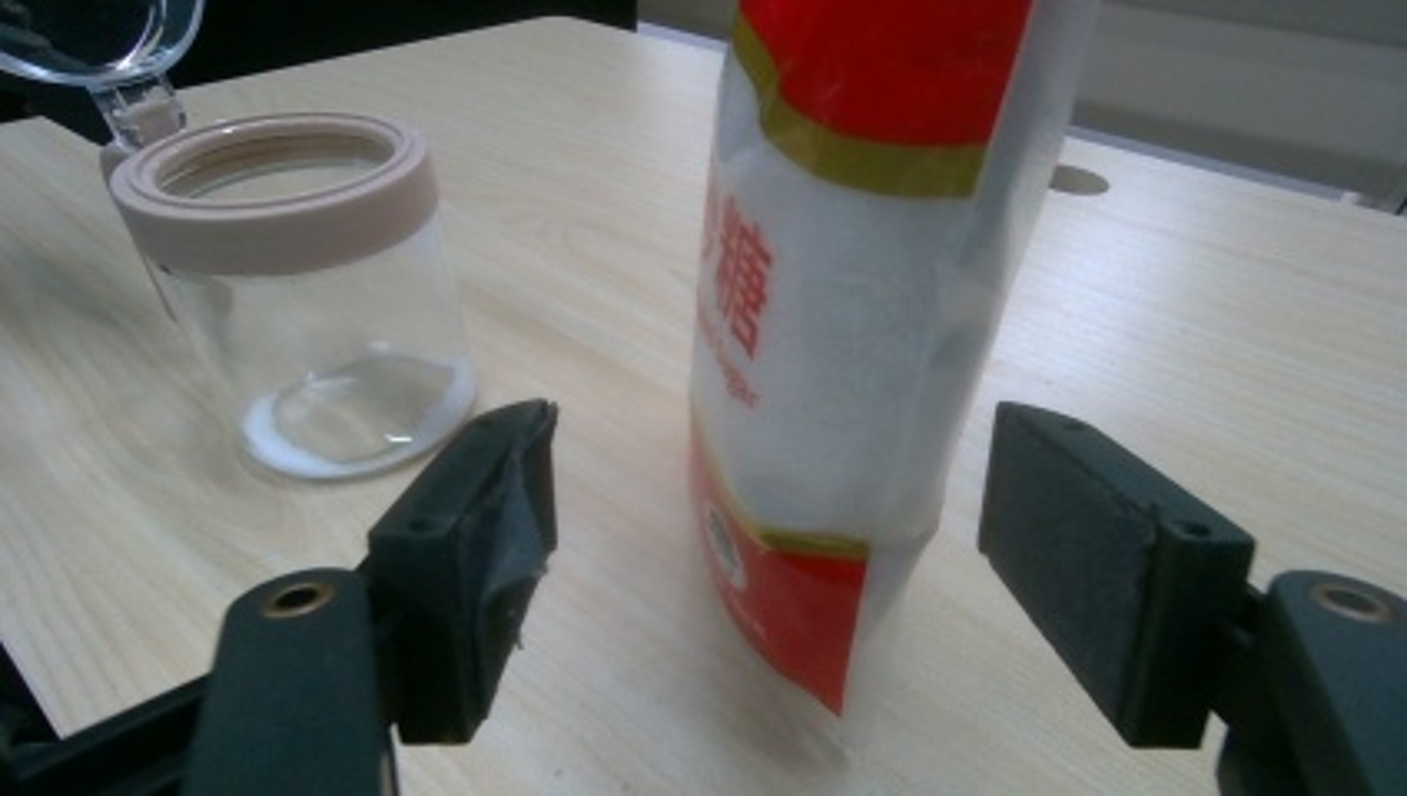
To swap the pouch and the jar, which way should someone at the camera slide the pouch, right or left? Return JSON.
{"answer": "left"}
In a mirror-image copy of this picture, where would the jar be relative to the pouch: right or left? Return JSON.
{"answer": "right"}
